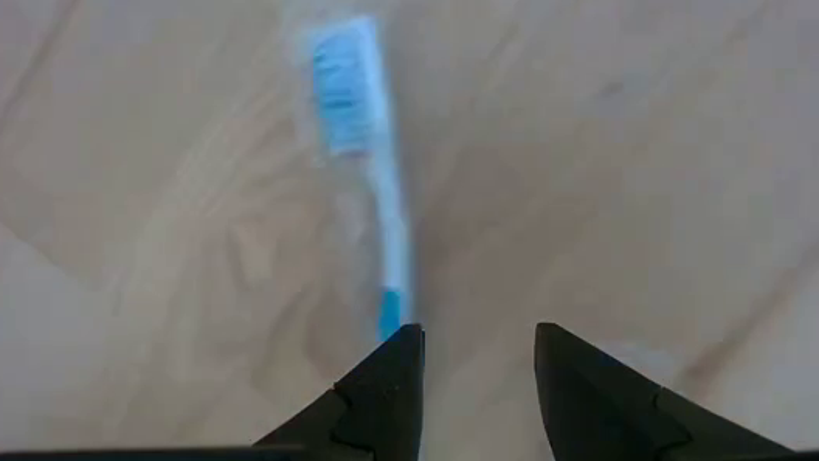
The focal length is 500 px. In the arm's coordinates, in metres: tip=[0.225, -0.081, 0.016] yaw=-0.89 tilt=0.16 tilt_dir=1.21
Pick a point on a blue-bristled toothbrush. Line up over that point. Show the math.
Blue-bristled toothbrush: at (348, 59)
Going straight down, the gripper lands at: (475, 300)
Gap right in the image ≈ -0.032 m
Gap up in the image ≈ 0.063 m
Image right, in the arm's axes = (cos(yaw), sin(yaw)) = (cos(-0.89), sin(-0.89)) = (0.629, -0.777)
Image up, in the arm's axes = (-sin(yaw), cos(yaw)) = (0.777, 0.629)
Move = gap right * image right + gap up * image up = -0.032 * (0.629, -0.777) + 0.063 * (0.777, 0.629) = (0.029, 0.064) m
Target = tip + move = (0.225, -0.081) + (0.029, 0.064) = (0.254, -0.017) m
Distance to move = sqrt(0.029^2 + 0.064^2) = 0.070 m
Already lined up (within 0.02 m)? 0.070 >= 0.02, so no
